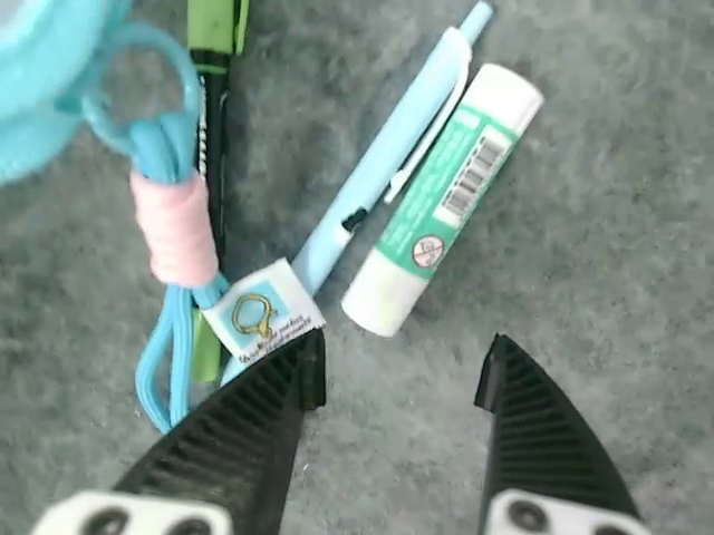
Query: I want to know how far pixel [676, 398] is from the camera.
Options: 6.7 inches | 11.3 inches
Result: 6.7 inches
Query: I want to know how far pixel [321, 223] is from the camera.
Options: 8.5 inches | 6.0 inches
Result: 6.0 inches
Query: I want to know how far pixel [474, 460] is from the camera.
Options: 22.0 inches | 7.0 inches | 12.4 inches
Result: 7.0 inches
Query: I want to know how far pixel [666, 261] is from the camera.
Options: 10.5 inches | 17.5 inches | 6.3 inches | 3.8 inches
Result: 6.3 inches
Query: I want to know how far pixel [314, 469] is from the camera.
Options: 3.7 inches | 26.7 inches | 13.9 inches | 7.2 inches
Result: 7.2 inches
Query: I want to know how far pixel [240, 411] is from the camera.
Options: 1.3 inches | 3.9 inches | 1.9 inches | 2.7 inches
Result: 3.9 inches
